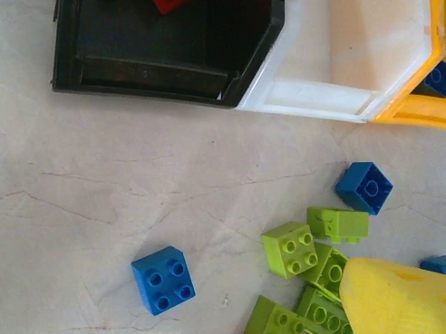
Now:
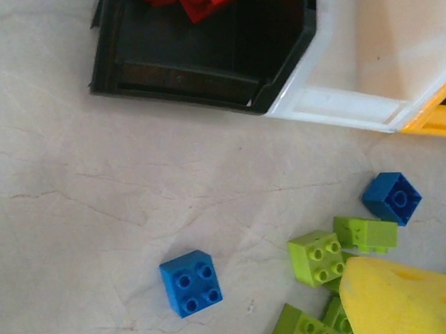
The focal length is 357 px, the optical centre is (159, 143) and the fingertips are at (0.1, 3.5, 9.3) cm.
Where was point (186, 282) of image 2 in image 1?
[158, 279]
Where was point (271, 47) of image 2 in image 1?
[240, 39]
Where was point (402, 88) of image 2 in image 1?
[373, 78]
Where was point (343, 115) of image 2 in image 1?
[315, 106]
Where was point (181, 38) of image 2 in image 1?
[149, 30]
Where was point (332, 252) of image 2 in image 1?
[305, 243]
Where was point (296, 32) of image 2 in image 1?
[264, 23]
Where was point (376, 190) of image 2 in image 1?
[349, 180]
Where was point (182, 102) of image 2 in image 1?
[150, 97]
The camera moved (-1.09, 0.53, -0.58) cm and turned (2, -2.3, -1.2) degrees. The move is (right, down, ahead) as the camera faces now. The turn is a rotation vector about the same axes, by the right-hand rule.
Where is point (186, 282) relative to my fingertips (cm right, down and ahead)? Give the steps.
In image 1: (158, 279)
Lens distortion: small
Corrected for the turn = (158, 279) rotated by (-2, 2.3, 1.2) degrees = (169, 294)
Shift in x = 169 - 186 = -17 px
Pixels from centre = 169 - 159 = 10 px
Depth = (focal length * move right - pixels from centre * move ahead) / shift = (357 * (-1.09) - 10 * (-0.58)) / (-17) = (-389.13 - (-5.8)) / (-17) = -383.33 / (-17) = 22.5 cm
Right of the camera = (x - centre x) * depth / focal length = (186 - 159) * 22.5 / 357 = 1.7 cm
Down from the camera = (y - centre y) * depth / focal length = (282 - 143) * 22.5 / 357 = 8.8 cm
Offset = (right, down, depth) - fingertips = (1.7, 8.8, 22.5) - (0.1, 3.5, 9.3) = (1.6, 5.3, 13.2) cm
Between the fingers? no
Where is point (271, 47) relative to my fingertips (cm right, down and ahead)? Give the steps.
In image 1: (240, 39)
Lens distortion: small
Corrected for the turn = (240, 39) rotated by (-2, 2.3, 1.2) degrees = (256, 53)
Shift in x = 256 - 271 = -15 px
Pixels from centre = 256 - 159 = 97 px
Depth = (focal length * move right - pixels from centre * move ahead) / shift = (357 * (-1.09) - 97 * (-0.58)) / (-15) = (-389.13 - (-56.26)) / (-15) = -332.87 / (-15) = 22.2 cm
Right of the camera = (x - centre x) * depth / focal length = (271 - 159) * 22.2 / 357 = 7.0 cm
Down from the camera = (y - centre y) * depth / focal length = (47 - 143) * 22.2 / 357 = -6.0 cm
Offset = (right, down, depth) - fingertips = (7.0, -6.0, 22.2) - (0.1, 3.5, 9.3) = (6.9, -9.5, 12.9) cm
Between the fingers? no
